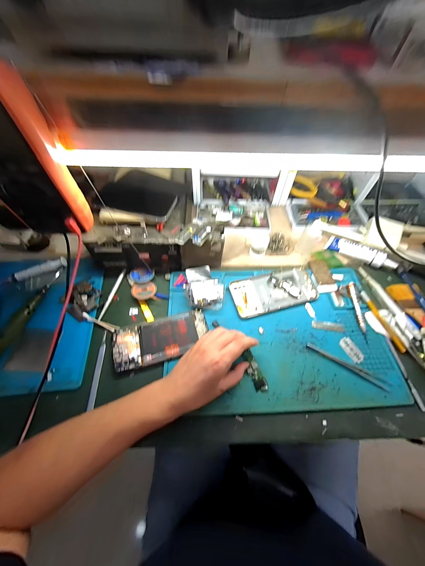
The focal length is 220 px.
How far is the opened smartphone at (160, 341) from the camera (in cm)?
36.0
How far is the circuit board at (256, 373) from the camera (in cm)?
34.0
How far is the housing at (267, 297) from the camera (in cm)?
41.9
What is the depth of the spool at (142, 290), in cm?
40.9
